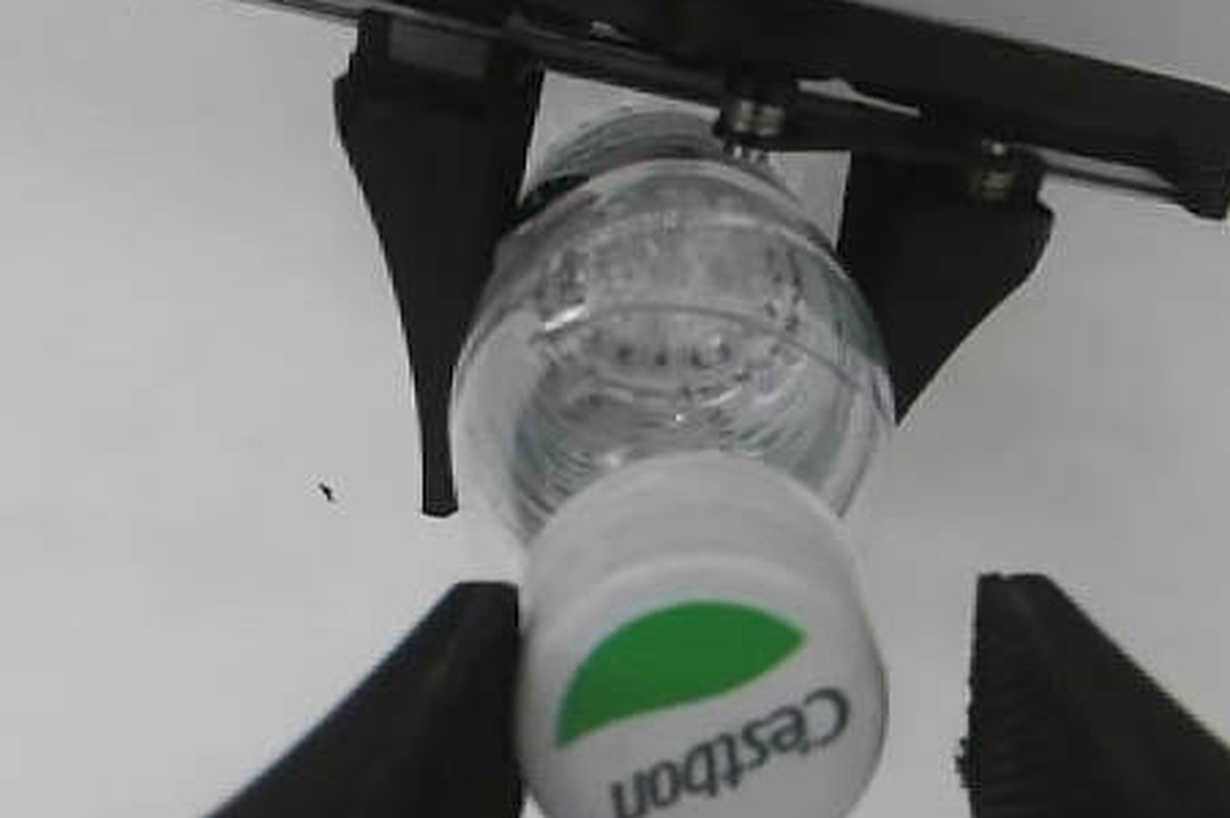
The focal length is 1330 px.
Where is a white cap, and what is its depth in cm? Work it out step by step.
Position in the image: (699, 699)
Opposite edges: (525, 668), (879, 668)
Span in the image = 879 - 525 = 354 px
True span ~ 2.9 cm
Distance = focal length * true span / span in the image = 1330 * 2.9 / 354 = 10.9 cm
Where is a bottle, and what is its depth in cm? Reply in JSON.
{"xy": [675, 385], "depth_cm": 15.5}
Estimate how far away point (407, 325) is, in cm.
19.0
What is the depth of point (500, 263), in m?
0.176
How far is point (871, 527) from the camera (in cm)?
29.6
